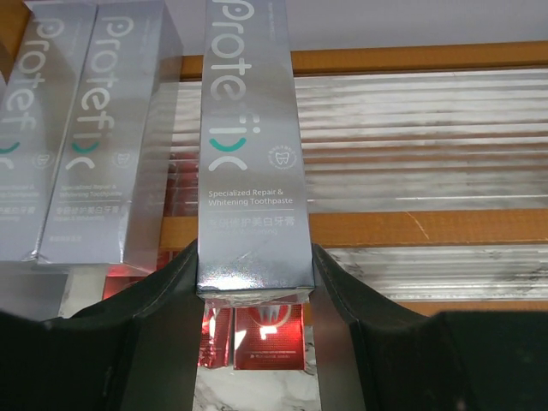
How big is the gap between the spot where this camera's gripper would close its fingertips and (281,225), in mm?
28

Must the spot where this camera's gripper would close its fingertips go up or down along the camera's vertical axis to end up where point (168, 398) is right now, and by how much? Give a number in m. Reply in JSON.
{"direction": "down", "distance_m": 0.029}

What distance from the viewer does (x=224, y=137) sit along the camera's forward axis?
0.458 ft

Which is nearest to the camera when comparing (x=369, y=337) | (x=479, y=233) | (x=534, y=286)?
(x=369, y=337)

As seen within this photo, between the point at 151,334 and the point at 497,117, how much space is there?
450mm

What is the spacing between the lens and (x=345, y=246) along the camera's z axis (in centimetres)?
19.4

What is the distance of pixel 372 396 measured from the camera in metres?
0.060

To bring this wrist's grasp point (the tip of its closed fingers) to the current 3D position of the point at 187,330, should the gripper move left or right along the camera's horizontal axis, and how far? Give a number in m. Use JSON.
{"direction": "left", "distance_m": 0.020}

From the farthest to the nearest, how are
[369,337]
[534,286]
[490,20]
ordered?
1. [490,20]
2. [534,286]
3. [369,337]

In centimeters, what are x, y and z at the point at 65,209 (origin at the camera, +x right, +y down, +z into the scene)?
(-10.5, 0.0, 16.6)

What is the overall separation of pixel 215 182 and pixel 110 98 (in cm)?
10.4

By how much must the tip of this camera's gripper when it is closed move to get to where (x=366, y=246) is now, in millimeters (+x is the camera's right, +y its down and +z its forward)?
(58, 2, 46)

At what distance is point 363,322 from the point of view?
64 mm

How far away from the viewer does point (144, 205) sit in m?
0.178

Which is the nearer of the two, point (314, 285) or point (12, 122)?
point (314, 285)

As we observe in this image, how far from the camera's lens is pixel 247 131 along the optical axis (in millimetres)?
141

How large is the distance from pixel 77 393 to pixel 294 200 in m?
0.092

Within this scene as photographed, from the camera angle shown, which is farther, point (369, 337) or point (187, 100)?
point (187, 100)

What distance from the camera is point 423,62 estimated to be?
0.756ft

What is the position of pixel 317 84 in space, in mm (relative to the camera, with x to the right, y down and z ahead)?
(52, -159, 424)

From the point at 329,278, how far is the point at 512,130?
1.307 ft

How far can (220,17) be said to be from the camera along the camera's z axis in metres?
0.168

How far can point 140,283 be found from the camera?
0.320 feet

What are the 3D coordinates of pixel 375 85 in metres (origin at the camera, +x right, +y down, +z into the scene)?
(0.124, -0.156, 0.418)

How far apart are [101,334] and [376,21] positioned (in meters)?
0.415

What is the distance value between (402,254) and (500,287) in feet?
0.321

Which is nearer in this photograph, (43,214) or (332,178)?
(43,214)
